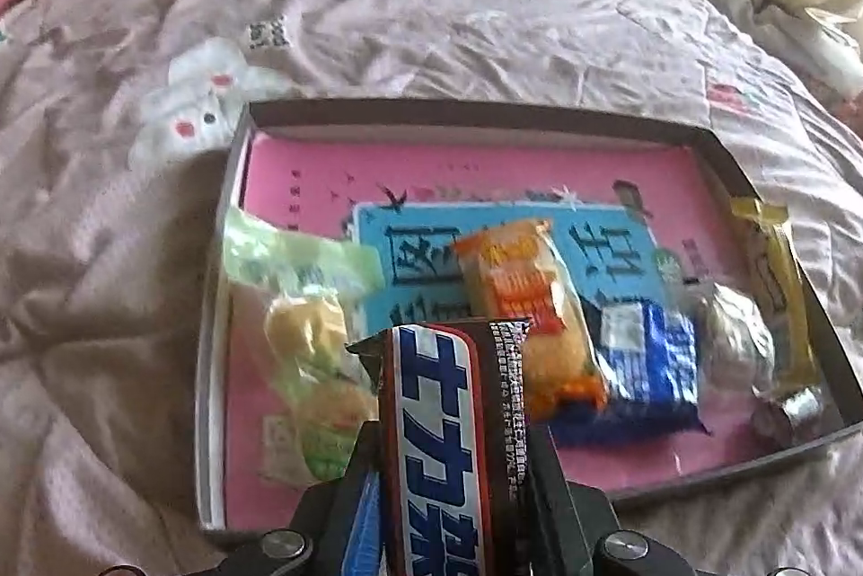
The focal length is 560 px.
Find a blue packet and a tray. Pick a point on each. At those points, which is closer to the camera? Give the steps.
Blue packet: pixel (644, 344), depth ≈ 23.1 cm
Tray: pixel (304, 177), depth ≈ 28.6 cm
Depths: 23.1 < 28.6
Closer: blue packet
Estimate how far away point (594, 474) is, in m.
0.217
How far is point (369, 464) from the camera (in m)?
0.102
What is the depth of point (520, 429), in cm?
10.6
